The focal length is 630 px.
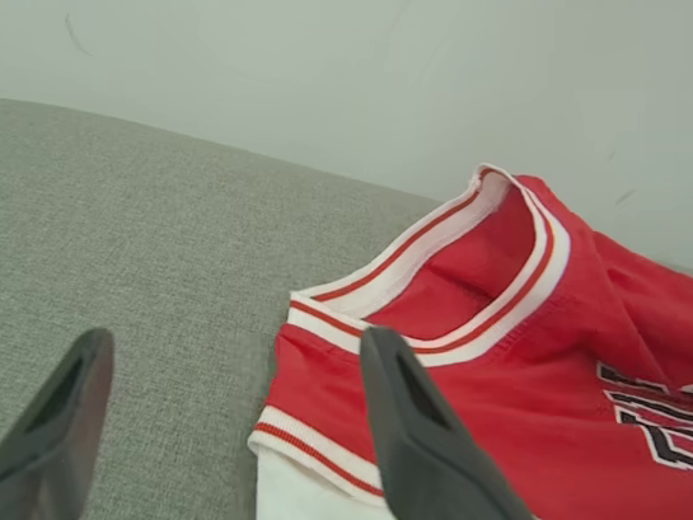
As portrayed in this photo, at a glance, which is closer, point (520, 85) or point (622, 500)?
point (622, 500)

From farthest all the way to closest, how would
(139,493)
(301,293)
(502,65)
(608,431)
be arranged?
(502,65)
(301,293)
(608,431)
(139,493)

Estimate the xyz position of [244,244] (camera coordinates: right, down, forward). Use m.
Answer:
(-0.052, -0.008, 0.309)

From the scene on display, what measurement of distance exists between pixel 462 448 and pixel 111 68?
0.584 m

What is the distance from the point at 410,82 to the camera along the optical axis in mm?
588

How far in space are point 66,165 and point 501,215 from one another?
0.778 ft

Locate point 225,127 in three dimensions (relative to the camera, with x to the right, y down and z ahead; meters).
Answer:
(-0.119, -0.129, 0.601)

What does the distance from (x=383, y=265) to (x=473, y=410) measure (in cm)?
9.3

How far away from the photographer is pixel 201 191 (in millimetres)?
352

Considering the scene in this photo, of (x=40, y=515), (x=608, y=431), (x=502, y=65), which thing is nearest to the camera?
(x=40, y=515)

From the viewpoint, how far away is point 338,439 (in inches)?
8.20

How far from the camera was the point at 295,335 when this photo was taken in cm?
24.4

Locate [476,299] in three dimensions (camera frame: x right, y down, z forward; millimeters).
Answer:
(59, 19, 310)

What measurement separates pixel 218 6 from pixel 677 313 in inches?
17.62

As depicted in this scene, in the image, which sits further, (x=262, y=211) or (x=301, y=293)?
(x=262, y=211)

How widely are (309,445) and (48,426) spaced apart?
5.36 inches

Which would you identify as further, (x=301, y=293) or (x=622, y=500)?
(x=301, y=293)

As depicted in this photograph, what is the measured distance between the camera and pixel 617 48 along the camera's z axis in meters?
0.583

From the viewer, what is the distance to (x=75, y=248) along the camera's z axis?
0.268 m

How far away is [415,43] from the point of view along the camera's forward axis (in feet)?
1.882

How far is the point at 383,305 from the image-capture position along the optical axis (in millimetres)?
289

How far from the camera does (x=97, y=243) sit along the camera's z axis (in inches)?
10.87

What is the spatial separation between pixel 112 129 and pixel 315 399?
0.953ft
